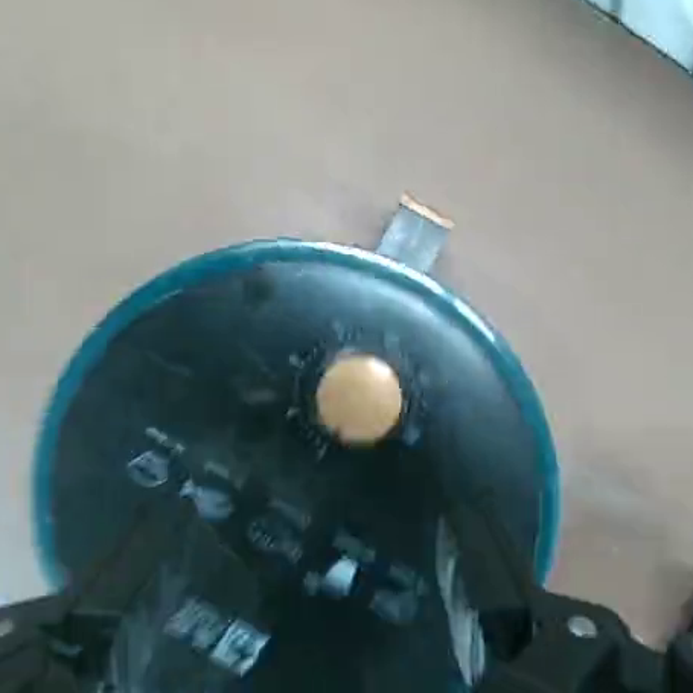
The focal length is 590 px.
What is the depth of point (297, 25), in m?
0.47
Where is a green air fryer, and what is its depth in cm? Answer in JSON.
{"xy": [331, 396], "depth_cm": 20.8}
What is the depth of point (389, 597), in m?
0.23
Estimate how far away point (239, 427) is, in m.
0.23
